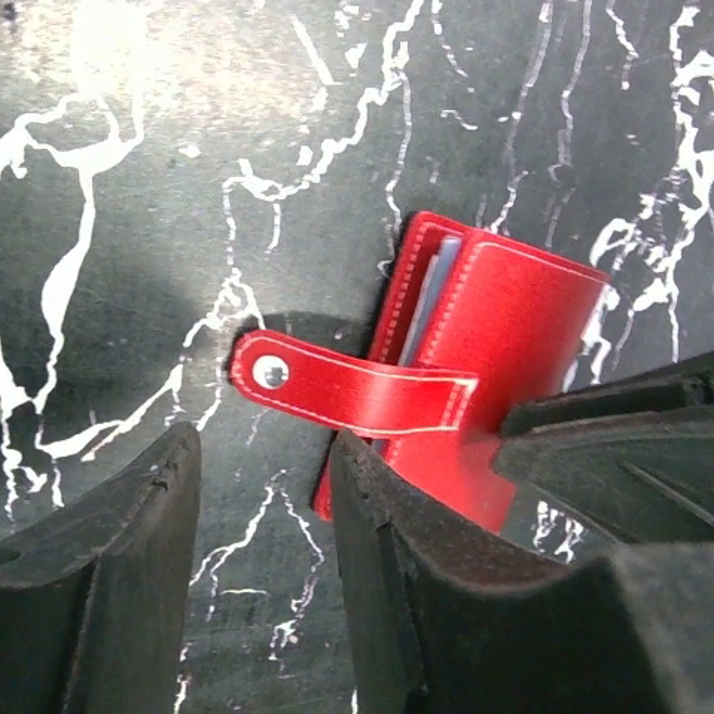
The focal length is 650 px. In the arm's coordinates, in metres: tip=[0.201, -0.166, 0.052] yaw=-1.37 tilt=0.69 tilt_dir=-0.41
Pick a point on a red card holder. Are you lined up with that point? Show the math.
Red card holder: pixel (505, 326)
Spot straight below the gripper: (204, 385)
Offset right in the image ≈ 0.092 m
Offset up in the image ≈ 0.012 m
Image right, in the arm's axes = (cos(yaw), sin(yaw)) = (cos(-1.37), sin(-1.37)) = (0.199, -0.980)
Image up, in the arm's axes = (-sin(yaw), cos(yaw)) = (0.980, 0.199)
Move = offset right × image right + offset up × image up = 0.092 × (0.199, -0.980) + 0.012 × (0.980, 0.199) = (0.030, -0.088) m
New position = tip + move = (0.201, -0.166) + (0.030, -0.088) = (0.231, -0.254) m
Distance to move = √(0.030² + (-0.088)²) = 0.093 m
Lined up (within 0.02 m)? 0.093 ≥ 0.02, so no
